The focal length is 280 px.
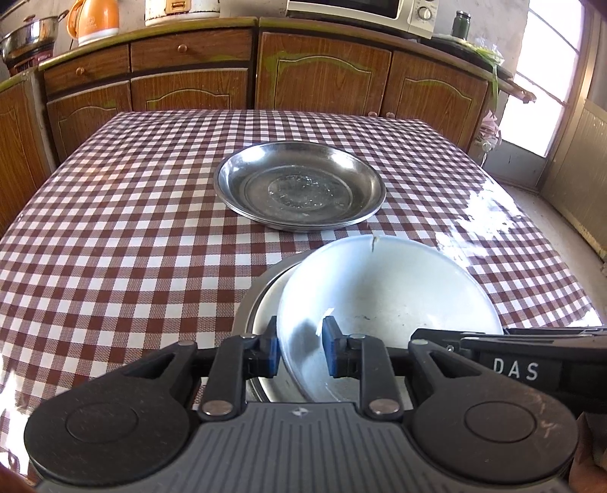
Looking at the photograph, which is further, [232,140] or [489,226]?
[232,140]

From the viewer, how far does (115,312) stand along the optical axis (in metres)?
0.206

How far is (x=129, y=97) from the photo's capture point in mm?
625

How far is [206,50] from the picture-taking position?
582mm

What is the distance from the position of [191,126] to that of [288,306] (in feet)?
1.682

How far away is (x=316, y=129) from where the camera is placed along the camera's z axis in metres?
0.535

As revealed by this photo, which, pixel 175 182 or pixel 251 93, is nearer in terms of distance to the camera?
pixel 175 182

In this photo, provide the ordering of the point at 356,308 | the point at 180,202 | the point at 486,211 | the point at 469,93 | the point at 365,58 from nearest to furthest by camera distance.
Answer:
the point at 356,308, the point at 180,202, the point at 486,211, the point at 365,58, the point at 469,93

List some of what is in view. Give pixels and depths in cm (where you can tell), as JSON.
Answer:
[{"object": "steel bowl", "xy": [248, 305]}, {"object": "white bowl", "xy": [390, 299], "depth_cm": 17.7}, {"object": "orange kettle", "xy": [95, 19]}, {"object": "microwave", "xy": [364, 11]}, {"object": "bright doorway", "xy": [549, 76]}, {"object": "table", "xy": [113, 227], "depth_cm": 27.8}]

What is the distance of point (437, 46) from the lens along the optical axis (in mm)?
685

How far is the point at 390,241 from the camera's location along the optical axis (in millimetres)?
171

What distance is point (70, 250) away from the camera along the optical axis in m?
0.241

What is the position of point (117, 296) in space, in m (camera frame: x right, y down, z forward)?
(-0.169, 0.035, 0.218)

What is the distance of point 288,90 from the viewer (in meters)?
0.686

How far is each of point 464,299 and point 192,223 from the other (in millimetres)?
273

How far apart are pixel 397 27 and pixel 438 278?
2.792 feet

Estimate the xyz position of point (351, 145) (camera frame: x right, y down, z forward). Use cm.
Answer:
(9.3, -21.3, 49.9)

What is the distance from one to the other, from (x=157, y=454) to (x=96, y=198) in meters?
0.391
